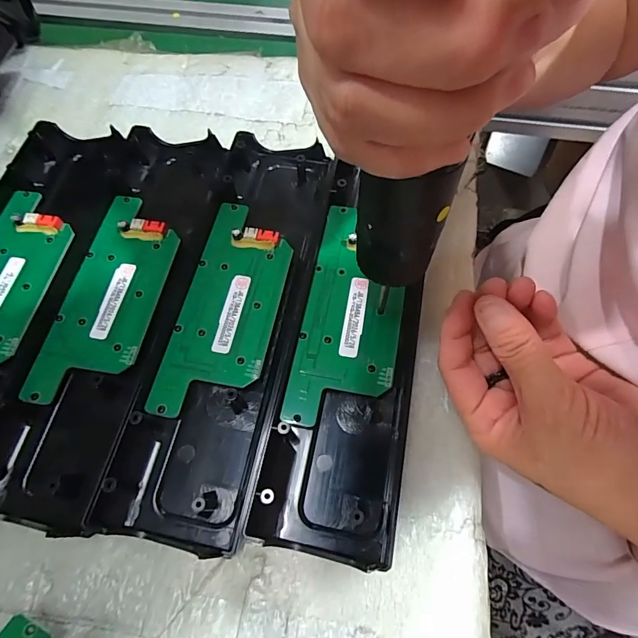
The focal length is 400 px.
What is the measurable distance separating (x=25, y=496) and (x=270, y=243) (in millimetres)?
180

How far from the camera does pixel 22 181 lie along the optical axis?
0.28 meters

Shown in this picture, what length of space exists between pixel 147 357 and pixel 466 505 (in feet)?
0.59

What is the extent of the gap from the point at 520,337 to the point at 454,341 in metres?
0.03

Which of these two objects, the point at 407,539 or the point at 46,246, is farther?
the point at 46,246

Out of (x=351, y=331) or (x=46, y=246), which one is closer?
(x=351, y=331)

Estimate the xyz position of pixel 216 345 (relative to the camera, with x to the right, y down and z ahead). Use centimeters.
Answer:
(-5.7, 1.5, 22.1)

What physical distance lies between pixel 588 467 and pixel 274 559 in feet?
0.46

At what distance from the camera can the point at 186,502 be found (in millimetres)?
195

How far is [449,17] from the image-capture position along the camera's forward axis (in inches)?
3.05

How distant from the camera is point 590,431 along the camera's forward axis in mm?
154

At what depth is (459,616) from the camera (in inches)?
7.02

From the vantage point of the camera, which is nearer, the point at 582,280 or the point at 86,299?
the point at 582,280

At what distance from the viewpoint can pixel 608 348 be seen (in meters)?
0.20

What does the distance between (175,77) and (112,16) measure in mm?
130

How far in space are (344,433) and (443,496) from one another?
56mm

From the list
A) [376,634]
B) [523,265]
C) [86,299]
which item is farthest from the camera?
[523,265]

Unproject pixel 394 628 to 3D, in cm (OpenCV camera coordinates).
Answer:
(3.3, 13.5, 17.4)

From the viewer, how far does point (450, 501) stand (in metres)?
0.20

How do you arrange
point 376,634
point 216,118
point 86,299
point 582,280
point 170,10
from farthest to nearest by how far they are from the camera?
point 170,10
point 216,118
point 86,299
point 582,280
point 376,634

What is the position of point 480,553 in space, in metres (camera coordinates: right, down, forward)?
(0.076, 0.110, 0.188)

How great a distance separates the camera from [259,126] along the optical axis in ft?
1.00

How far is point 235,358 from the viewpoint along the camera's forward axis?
0.22 m
